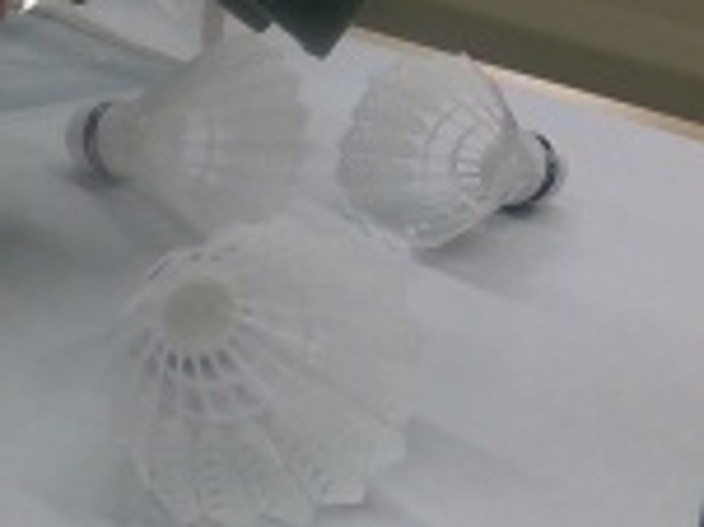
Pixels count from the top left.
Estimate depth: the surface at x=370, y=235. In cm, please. 33.8
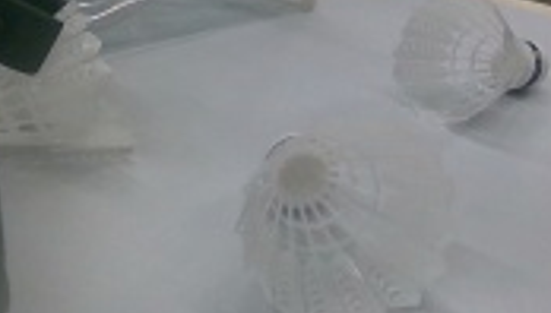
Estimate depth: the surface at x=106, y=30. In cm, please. 40.9
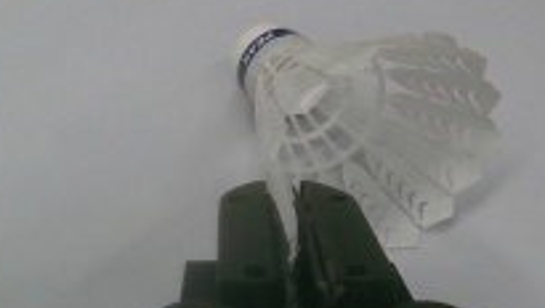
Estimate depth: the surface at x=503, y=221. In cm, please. 16.3
